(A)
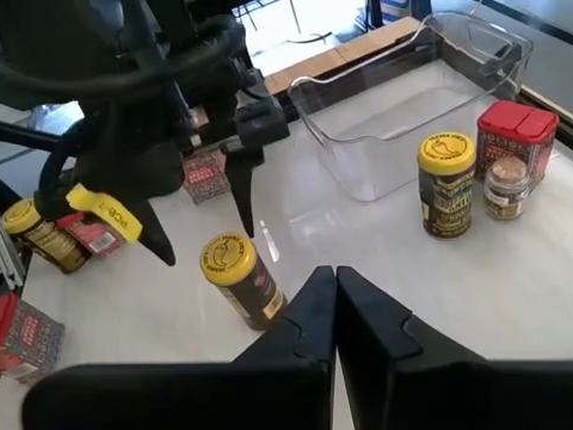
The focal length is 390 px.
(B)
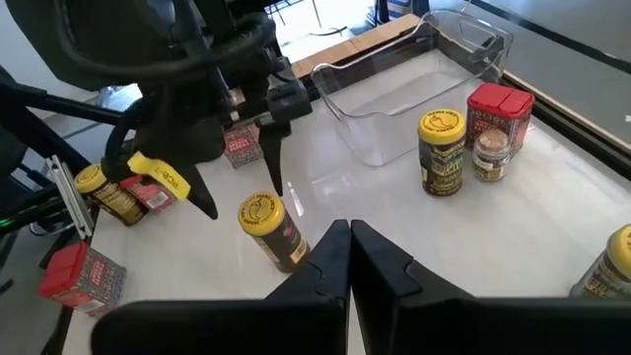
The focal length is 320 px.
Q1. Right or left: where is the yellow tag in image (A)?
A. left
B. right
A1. A

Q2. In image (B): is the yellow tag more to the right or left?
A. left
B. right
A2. A

